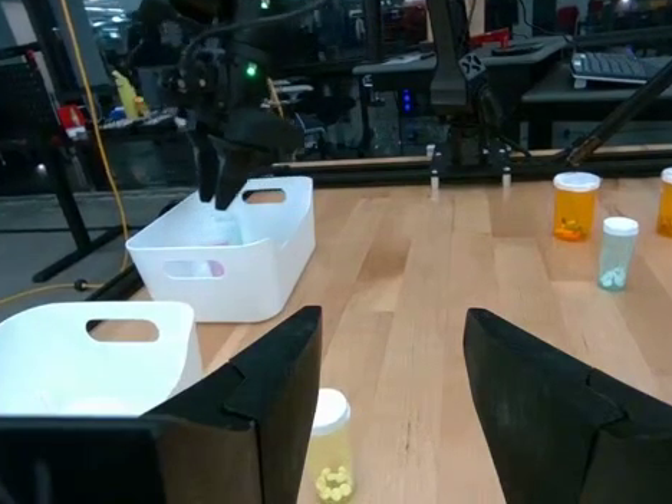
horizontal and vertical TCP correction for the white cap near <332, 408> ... Left: 22 millimeters, down: 106 millimeters
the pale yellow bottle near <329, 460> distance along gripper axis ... 103 millimeters
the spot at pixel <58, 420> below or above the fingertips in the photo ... Below
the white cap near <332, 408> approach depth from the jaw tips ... 105 millimeters
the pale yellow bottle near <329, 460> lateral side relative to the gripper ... Left
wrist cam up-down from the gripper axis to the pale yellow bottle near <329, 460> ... Down: 139 millimeters
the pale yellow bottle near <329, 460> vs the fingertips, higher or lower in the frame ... Lower
